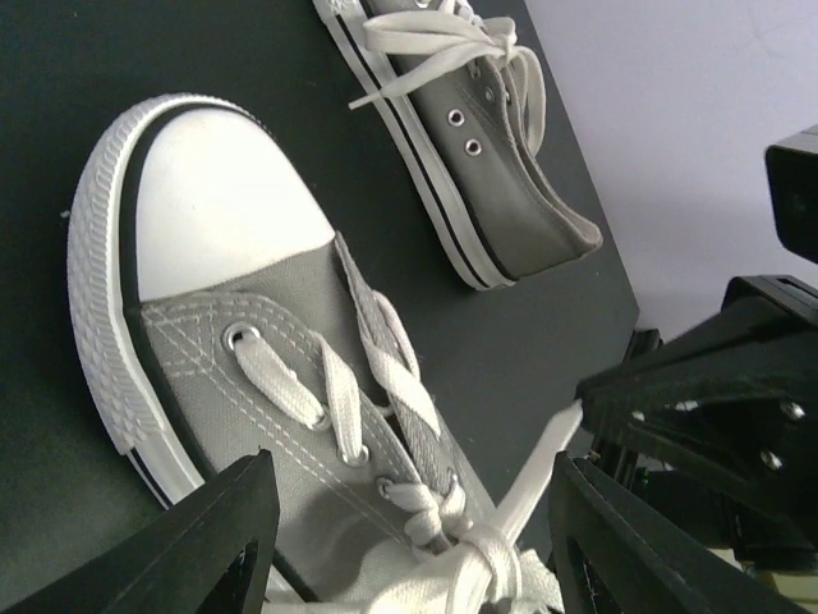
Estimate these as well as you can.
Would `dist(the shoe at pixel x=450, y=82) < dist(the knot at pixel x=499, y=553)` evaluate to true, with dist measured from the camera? no
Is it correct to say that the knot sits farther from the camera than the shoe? no
